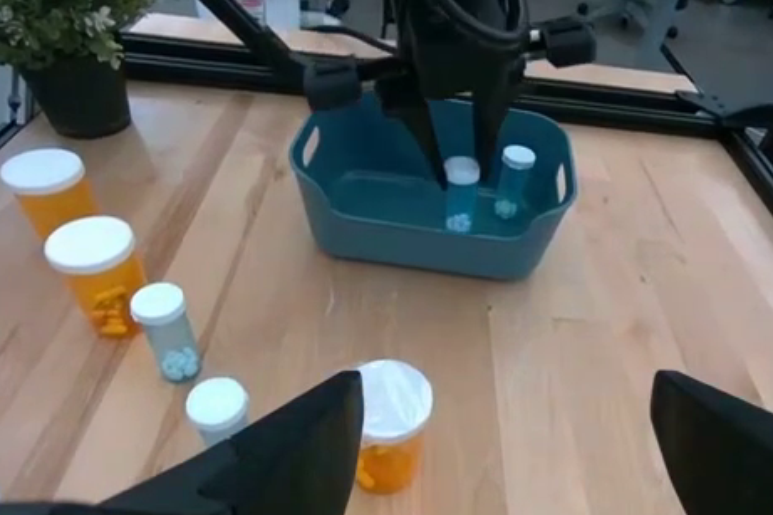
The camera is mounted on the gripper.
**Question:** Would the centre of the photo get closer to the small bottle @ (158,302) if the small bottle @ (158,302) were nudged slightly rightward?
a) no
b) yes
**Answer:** b) yes

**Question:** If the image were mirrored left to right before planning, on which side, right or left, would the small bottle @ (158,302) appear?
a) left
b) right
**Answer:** b) right

